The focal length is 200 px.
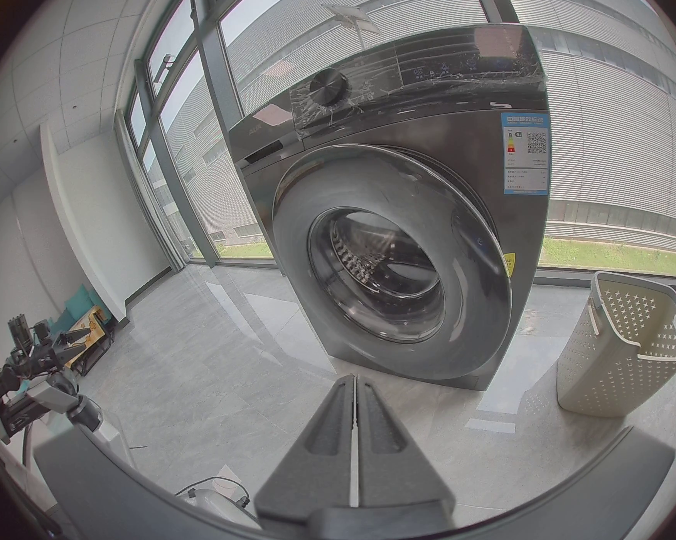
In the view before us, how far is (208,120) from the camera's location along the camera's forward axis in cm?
120.5

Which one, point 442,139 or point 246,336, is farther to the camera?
point 246,336

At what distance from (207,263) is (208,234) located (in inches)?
14.65

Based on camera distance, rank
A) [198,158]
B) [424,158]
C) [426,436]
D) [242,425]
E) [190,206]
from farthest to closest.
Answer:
[190,206] → [198,158] → [242,425] → [426,436] → [424,158]

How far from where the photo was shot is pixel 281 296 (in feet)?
4.292

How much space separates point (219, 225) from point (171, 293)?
1134 mm

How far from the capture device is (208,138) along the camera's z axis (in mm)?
1317

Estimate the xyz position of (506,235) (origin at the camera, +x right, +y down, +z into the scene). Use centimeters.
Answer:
(25.1, -5.3, 24.1)

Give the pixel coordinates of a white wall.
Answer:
(95, 205)

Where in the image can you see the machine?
[394,230]

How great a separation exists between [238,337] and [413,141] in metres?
1.215

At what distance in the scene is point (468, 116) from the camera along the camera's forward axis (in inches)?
7.18

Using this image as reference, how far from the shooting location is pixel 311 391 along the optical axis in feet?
2.233

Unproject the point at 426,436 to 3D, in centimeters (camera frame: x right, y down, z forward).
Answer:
(24.7, 48.0, 44.0)

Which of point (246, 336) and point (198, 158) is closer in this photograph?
point (246, 336)

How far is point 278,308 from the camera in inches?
47.30

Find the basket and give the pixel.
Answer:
[626,346]

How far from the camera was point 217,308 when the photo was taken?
1.425m

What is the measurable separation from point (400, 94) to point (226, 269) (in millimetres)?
2359

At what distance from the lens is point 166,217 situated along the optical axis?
2632mm
